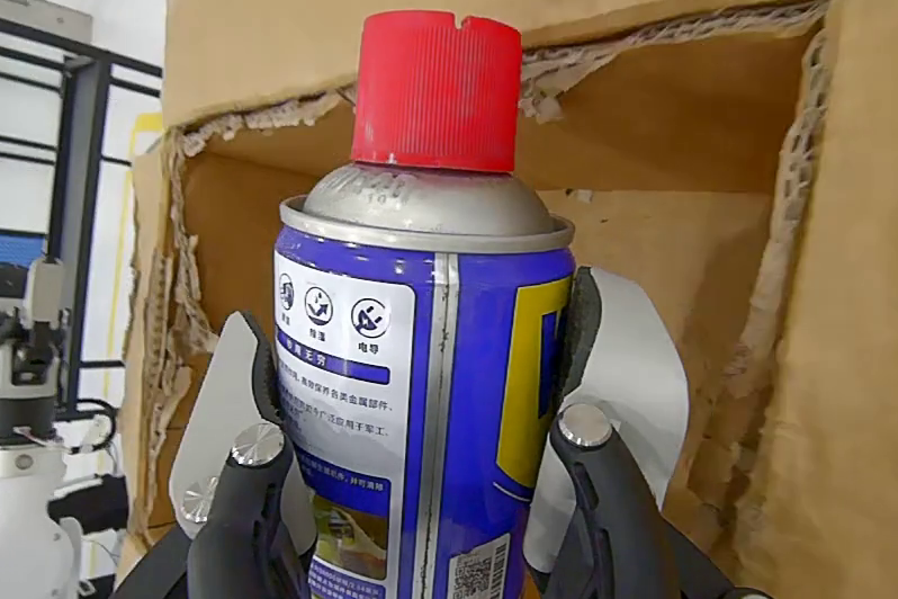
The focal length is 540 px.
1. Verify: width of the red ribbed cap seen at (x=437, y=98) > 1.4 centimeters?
yes
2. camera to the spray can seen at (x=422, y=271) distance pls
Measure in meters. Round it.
0.09 meters
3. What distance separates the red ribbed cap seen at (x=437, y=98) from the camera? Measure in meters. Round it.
0.10 meters
